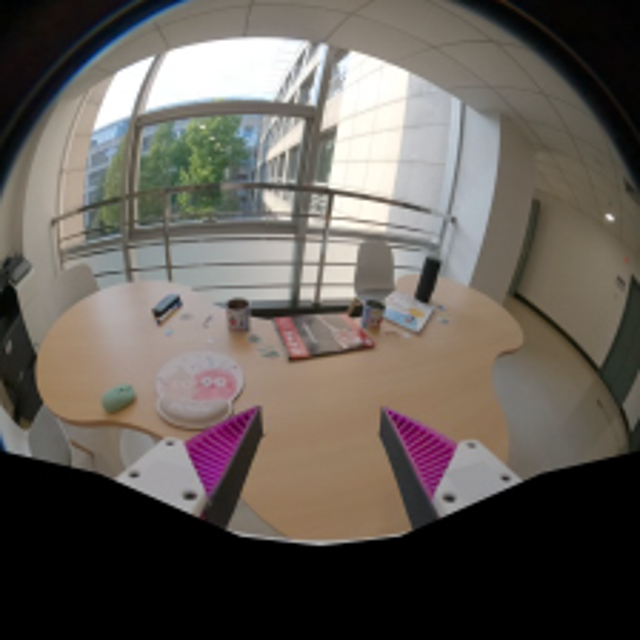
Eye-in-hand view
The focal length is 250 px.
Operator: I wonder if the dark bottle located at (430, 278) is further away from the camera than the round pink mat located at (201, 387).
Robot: Yes.
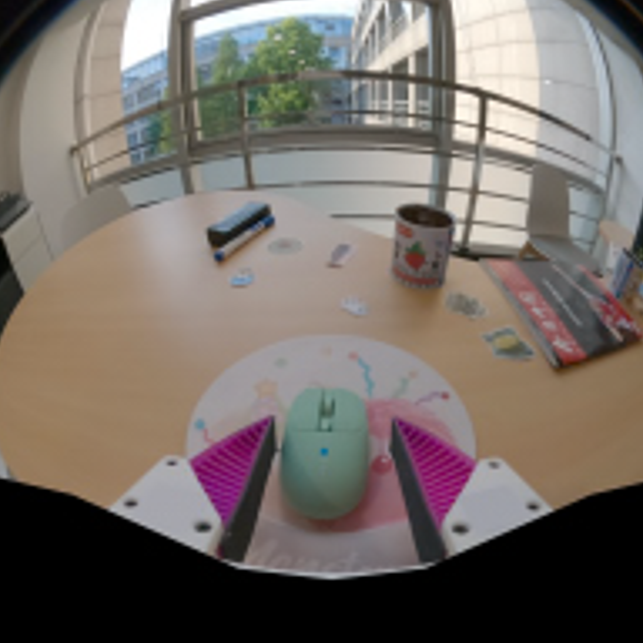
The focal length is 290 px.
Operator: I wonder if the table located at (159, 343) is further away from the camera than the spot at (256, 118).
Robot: No.
